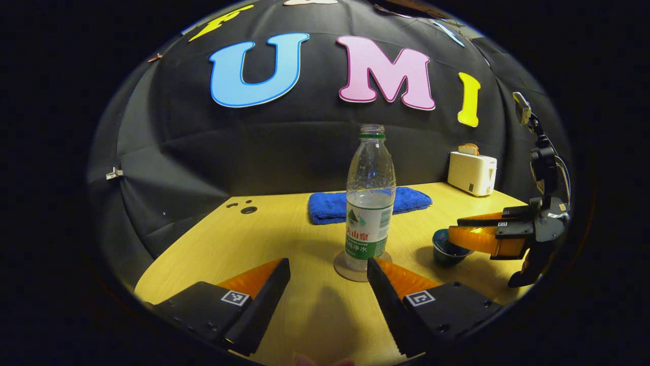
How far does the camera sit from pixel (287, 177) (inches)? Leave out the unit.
19.3
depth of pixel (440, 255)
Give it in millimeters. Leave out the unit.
183
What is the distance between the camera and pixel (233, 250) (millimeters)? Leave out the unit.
261
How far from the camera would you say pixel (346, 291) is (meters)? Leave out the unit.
0.180
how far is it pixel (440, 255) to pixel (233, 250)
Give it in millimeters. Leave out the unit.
364
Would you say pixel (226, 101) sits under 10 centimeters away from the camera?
Nope.
